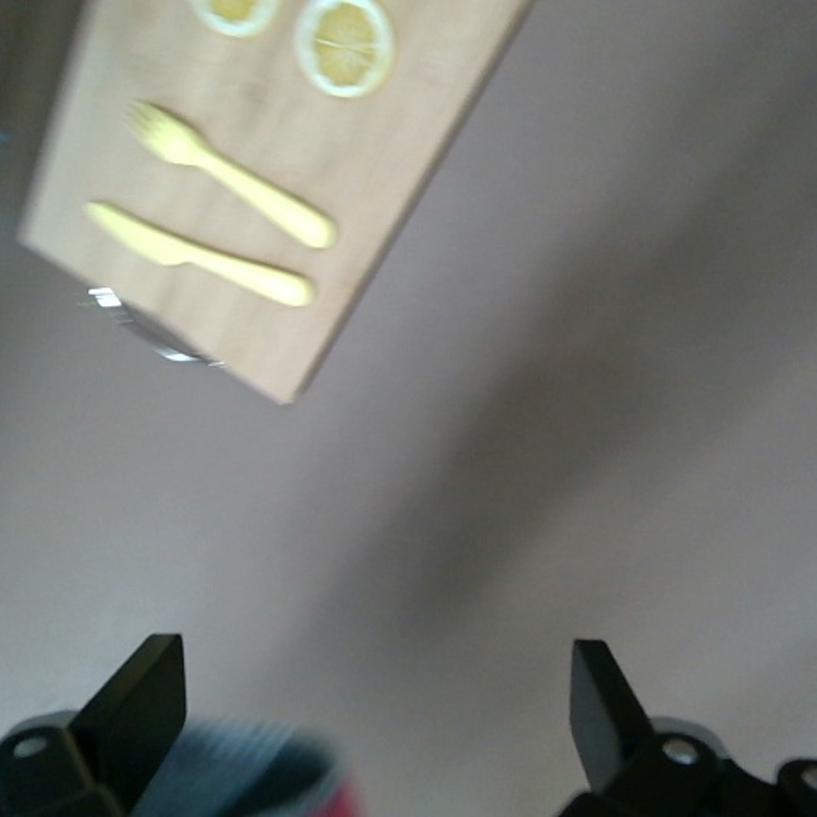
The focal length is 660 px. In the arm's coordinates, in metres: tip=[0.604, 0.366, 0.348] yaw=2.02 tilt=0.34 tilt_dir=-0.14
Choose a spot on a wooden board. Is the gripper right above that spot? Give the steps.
Wooden board: pixel (356, 157)
Spot straight below the gripper: (498, 309)
Offset right in the image: about -0.095 m
Offset up in the image: about 0.104 m
Image right, in the arm's axes = (cos(yaw), sin(yaw)) = (cos(2.02), sin(2.02)) = (-0.434, 0.901)
Image up, in the arm's axes = (-sin(yaw), cos(yaw)) = (-0.901, -0.434)
Move = offset right * image right + offset up * image up = -0.095 * (-0.434, 0.901) + 0.104 * (-0.901, -0.434) = (-0.052, -0.131) m
Target = tip + move = (0.604, 0.366) + (-0.052, -0.131) = (0.552, 0.235) m
Distance to move = sqrt((-0.052)^2 + (-0.131)^2) = 0.141 m
Lined up (within 0.02 m)? 0.141 >= 0.02, so no
